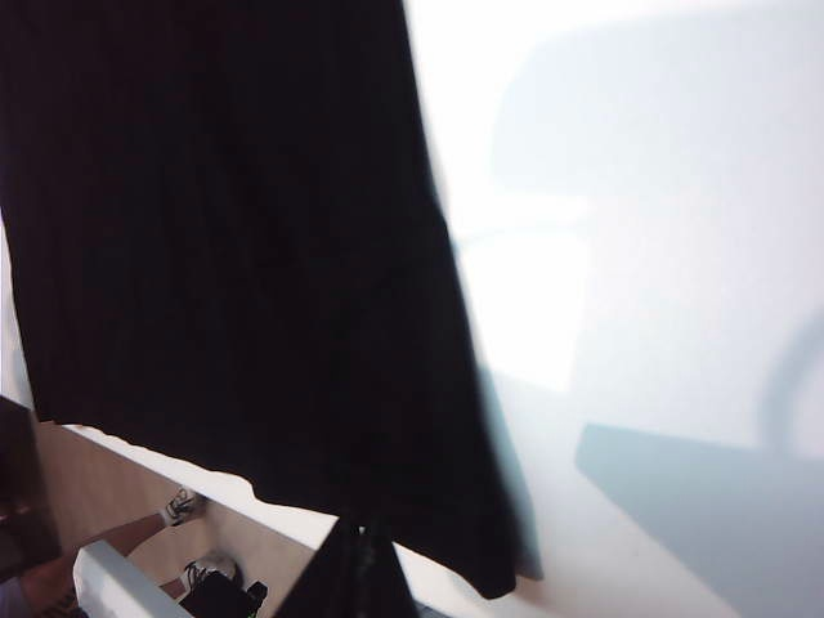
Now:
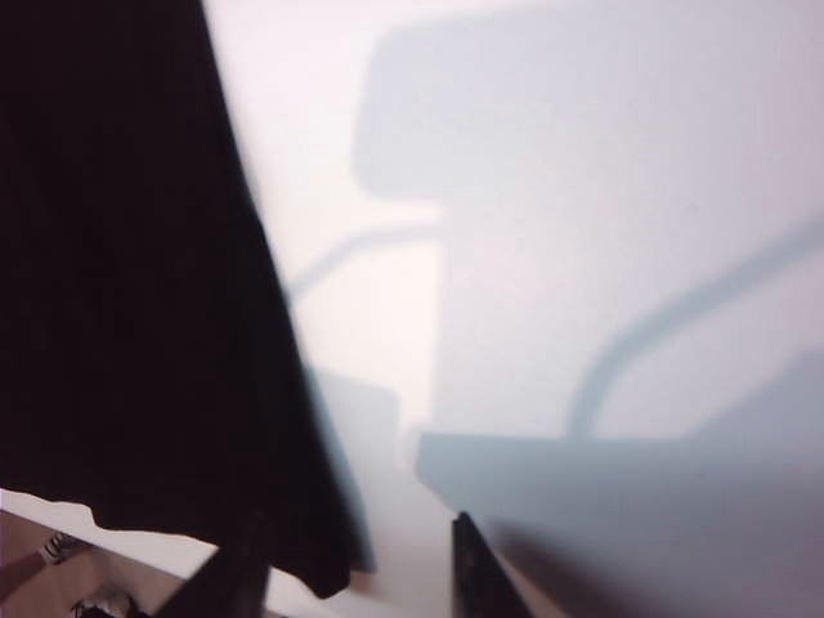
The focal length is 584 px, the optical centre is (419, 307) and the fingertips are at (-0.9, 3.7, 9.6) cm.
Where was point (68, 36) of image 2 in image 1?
[260, 38]
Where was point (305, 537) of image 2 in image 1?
[473, 533]
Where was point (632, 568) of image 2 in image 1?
out of view
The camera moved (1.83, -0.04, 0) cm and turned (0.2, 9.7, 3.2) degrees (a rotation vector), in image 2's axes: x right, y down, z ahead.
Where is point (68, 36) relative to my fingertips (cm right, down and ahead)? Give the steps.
In image 1: (260, 38)
Lens distortion: small
Without the rotation = (260, 38) rotated by (-0.2, -9.7, -3.2) degrees = (132, 35)
Shift in x = 132 − 68 = 64 px
Pixels from centre = 132 − 419 = -287 px
Depth = (focal length × move right − pixels from centre × move ahead) / shift = (584 × 1.83 − (-287) × 0) / 64 = (1068.72 − 0) / 64 = 1068.72 / 64 = 16.7 cm
Right of the camera = (x − centre x) × depth / focal length = (68 − 419) × 16.7 / 584 = -10.0 cm
Down from the camera = (y − centre y) × depth / focal length = (36 − 307) × 16.7 / 584 = -7.7 cm
Offset = (right, down, depth) − fingertips = (-10.0, -7.7, 16.7) − (-0.9, 3.7, 9.6) = (-9.1, -11.4, 7.1) cm
Is that point where the fingertips would close? no
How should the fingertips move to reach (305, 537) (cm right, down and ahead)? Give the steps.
In image 1: (473, 533)
Lens distortion: small
Without the rotation = (473, 533) rotated by (-0.2, -9.7, -3.2) degrees = (387, 534)
Shift in x = 387 − 305 = 82 px
Pixels from centre = 387 − 419 = -32 px
Depth = (focal length × move right − pixels from centre × move ahead) / shift = (584 × 1.83 − (-32) × 0) / 82 = (1068.72 − 0) / 82 = 1068.72 / 82 = 13.0 cm
Right of the camera = (x − centre x) × depth / focal length = (305 − 419) × 13.0 / 584 = -2.5 cm
Down from the camera = (y − centre y) × depth / focal length = (537 − 307) × 13.0 / 584 = 5.1 cm
Offset = (right, down, depth) − fingertips = (-2.5, 5.1, 13.0) − (-0.9, 3.7, 9.6) = (-1.6, 1.4, 3.4) cm
Is that point where the fingertips would close? no
